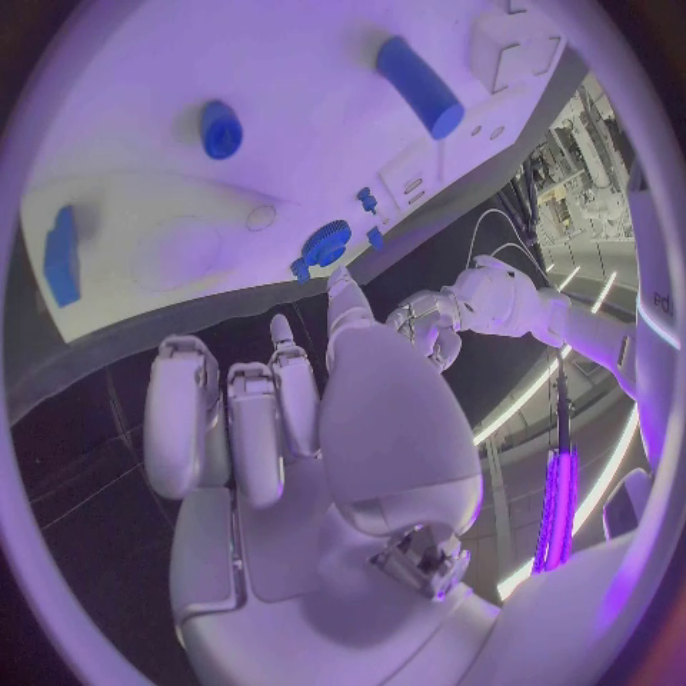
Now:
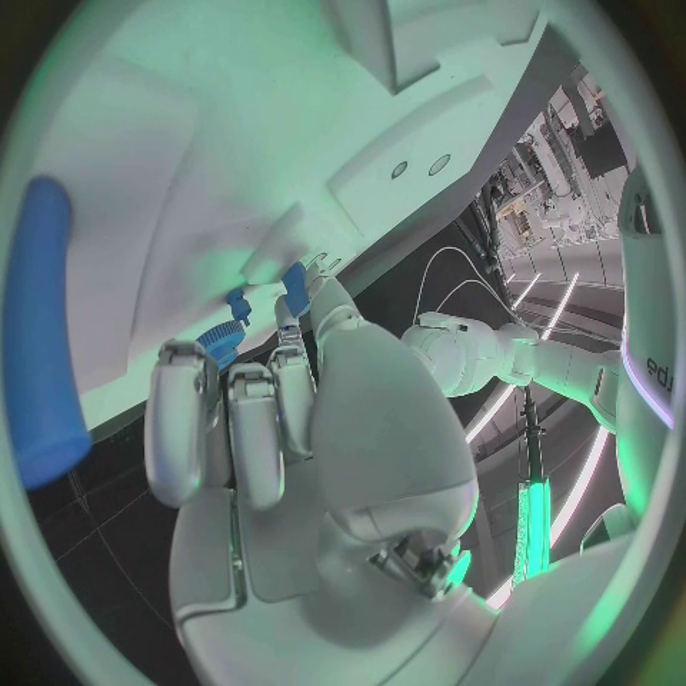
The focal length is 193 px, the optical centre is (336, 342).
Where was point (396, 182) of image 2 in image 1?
[471, 139]
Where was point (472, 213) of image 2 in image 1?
[514, 190]
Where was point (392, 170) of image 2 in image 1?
[472, 130]
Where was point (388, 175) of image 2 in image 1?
[469, 133]
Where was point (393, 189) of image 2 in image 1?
[469, 144]
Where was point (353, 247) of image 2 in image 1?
[432, 187]
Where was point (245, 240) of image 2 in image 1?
[394, 147]
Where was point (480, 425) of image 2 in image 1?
[509, 412]
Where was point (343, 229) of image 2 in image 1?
[434, 166]
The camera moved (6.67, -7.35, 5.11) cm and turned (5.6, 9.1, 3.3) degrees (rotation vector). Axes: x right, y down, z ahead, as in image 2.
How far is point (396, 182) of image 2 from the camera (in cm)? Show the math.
Match in image 1: (471, 139)
Lens distortion: too large to triangulate
Estimated depth: about 11.3 cm
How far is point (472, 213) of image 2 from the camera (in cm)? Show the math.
Match in image 1: (514, 190)
Lens distortion: too large to triangulate
Estimated depth: about 57.5 cm
